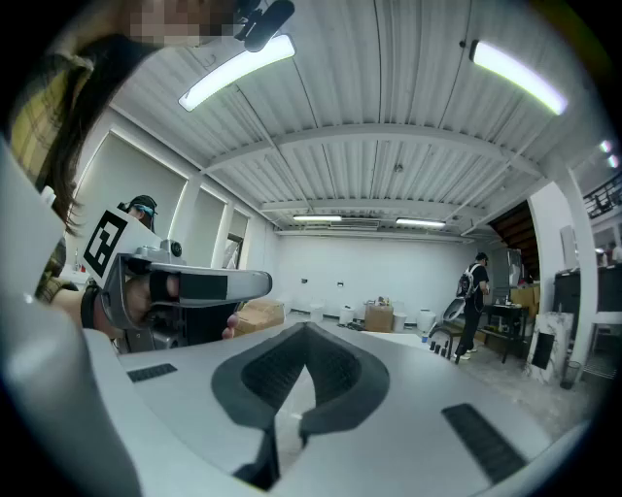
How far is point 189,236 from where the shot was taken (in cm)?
219.8

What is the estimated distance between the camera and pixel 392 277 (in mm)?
3766

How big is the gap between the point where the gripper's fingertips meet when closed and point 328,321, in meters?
4.125

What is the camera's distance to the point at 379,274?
3.886 m

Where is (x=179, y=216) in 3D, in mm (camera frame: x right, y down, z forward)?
(-2090, -561, 1893)

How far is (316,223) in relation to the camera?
431.6 centimetres

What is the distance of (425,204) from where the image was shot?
2.440 metres

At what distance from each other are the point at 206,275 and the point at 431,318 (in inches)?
174.80

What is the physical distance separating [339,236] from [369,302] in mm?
2113

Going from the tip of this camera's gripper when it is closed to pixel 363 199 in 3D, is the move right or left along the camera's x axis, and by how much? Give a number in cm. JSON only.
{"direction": "right", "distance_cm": 117.1}

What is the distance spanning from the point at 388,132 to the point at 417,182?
1308 millimetres

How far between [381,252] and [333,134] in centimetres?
347.8

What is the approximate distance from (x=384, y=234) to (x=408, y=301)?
2010 mm

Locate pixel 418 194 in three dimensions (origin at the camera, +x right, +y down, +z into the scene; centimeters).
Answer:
(213.0, -109.6, 232.3)

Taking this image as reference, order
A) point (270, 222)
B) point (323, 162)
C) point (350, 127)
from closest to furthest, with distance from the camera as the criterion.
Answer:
1. point (350, 127)
2. point (323, 162)
3. point (270, 222)

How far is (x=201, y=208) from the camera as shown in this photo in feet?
7.815

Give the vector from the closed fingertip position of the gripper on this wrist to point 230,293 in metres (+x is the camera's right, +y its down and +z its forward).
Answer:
(-0.056, -0.018, 0.003)

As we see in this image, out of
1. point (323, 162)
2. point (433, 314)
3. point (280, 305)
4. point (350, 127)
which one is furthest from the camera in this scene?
point (433, 314)

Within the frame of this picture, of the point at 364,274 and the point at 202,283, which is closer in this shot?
the point at 202,283

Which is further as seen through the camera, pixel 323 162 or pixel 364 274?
pixel 364 274

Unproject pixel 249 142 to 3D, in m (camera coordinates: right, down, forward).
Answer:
(-0.826, -1.543, 1.699)

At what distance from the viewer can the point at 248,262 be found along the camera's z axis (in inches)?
141.39

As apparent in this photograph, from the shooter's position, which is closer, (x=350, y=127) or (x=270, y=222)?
(x=350, y=127)

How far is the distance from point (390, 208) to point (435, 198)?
984mm

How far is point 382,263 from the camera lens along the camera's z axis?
3917 mm

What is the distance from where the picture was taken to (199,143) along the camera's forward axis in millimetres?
1612

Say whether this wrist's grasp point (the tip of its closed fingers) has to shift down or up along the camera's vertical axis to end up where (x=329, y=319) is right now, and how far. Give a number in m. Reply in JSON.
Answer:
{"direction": "down", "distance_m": 1.891}
